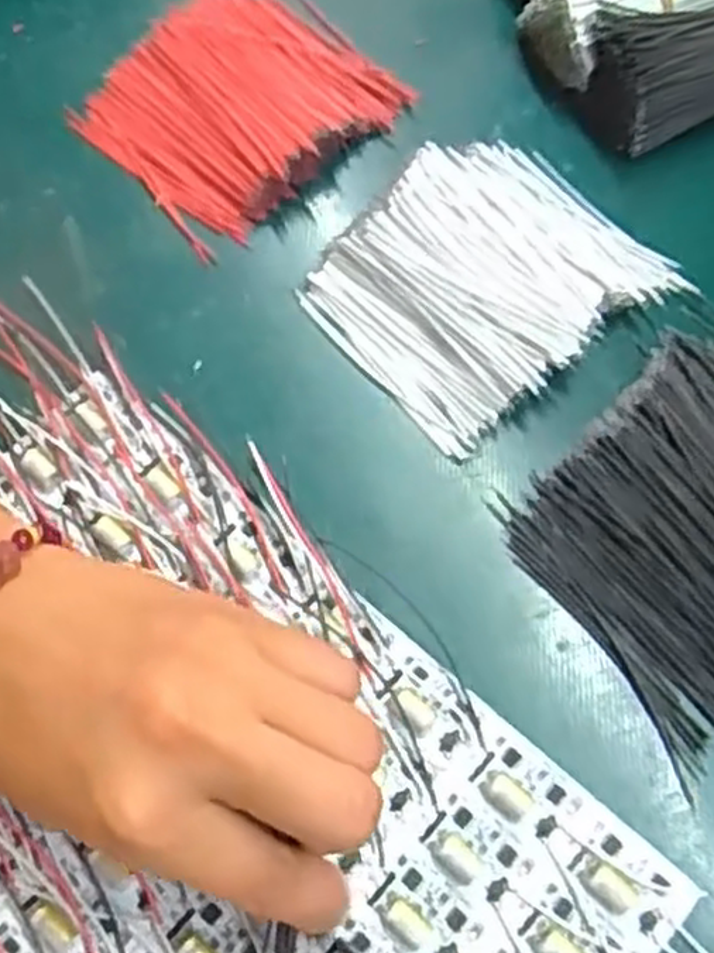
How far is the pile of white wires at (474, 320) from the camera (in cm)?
33.1
